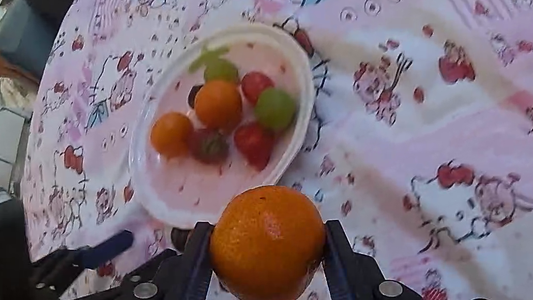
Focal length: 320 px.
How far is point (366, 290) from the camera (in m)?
0.077
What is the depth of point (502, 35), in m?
0.162
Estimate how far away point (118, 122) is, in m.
0.353
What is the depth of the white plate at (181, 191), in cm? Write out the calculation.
Actual size: about 19.4 cm
Edge pixels: (156, 217), (286, 33)
Apparent size = sqrt((286 - 156)^2 + (217 - 33)^2) = 225 px
Distance from the camera = focal length * actual size / apparent size = 320 * 19.4 / 225 = 27.6 cm
